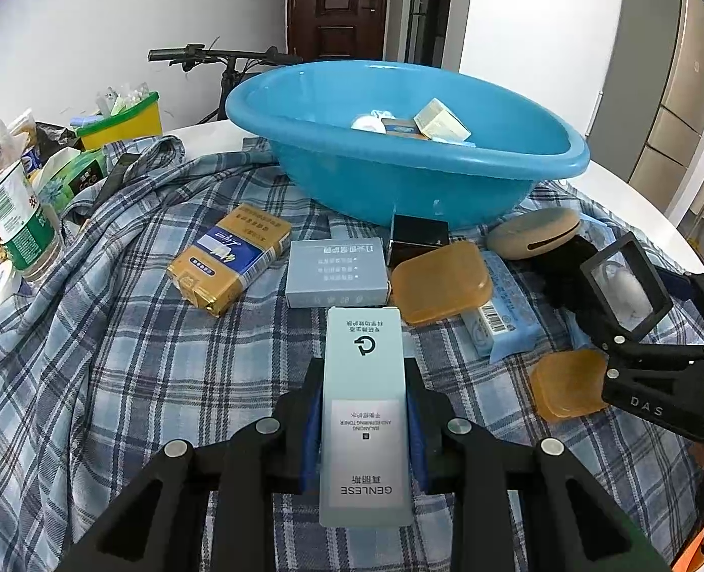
- Say how much deeper the point at (353, 127) sits than the point at (408, 228). Measure in inches. Just the number.
= 3.9
- Let me check the distance from the grey-blue box @ (336, 274) to the point at (496, 259). Measure in inches. Just the number.
= 4.5
- Can you see a yellow-green bin?
= Yes
- Camera distance of the plaid cloth @ (111, 350) (inches)? Just the number.
= 6.6
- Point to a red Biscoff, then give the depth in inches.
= Red Biscoff not found
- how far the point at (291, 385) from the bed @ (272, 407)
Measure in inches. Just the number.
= Not in this picture
- is there a cream box here
= Yes
- Estimate the real-world distance between the point at (119, 314) and the point at (415, 300). Measure in inches. Just the number.
= 8.5
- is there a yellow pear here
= No
